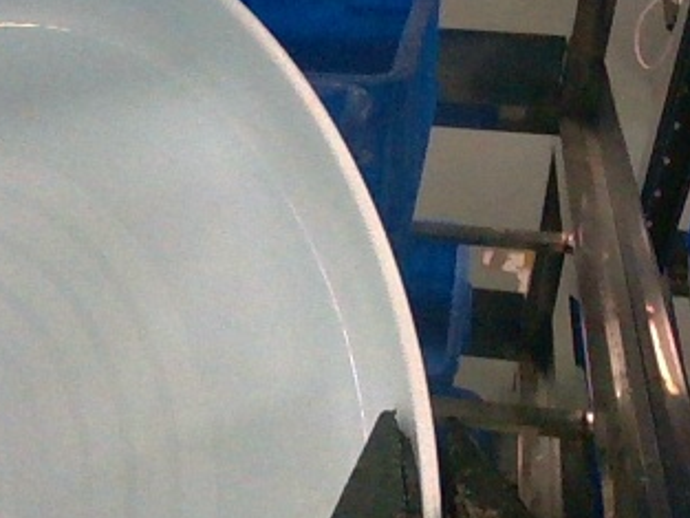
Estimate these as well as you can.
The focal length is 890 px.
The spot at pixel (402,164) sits 67.8 centimeters from the camera.
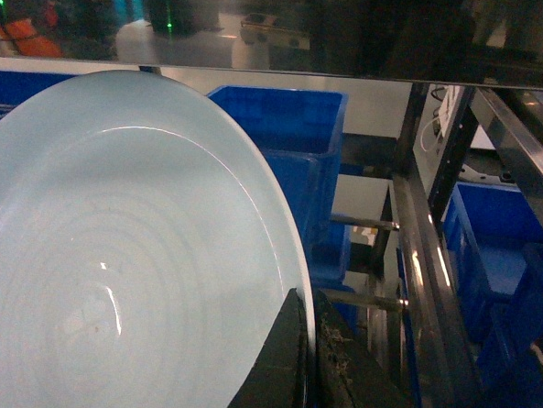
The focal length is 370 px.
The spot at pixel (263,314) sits 10.1 centimeters from the camera.
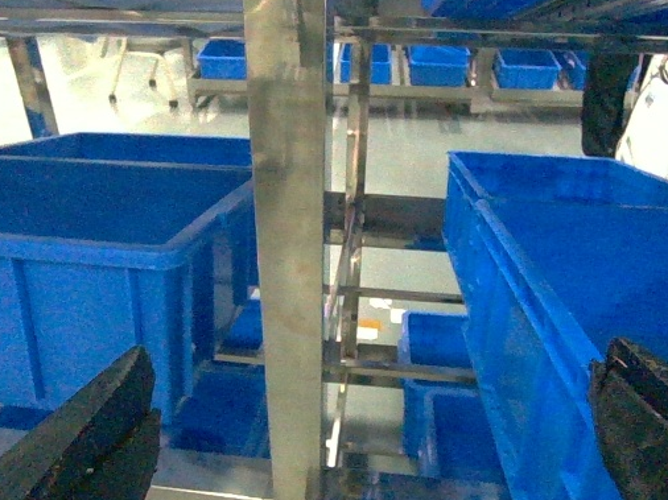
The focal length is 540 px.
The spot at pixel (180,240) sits 43.8 centimeters from the camera.
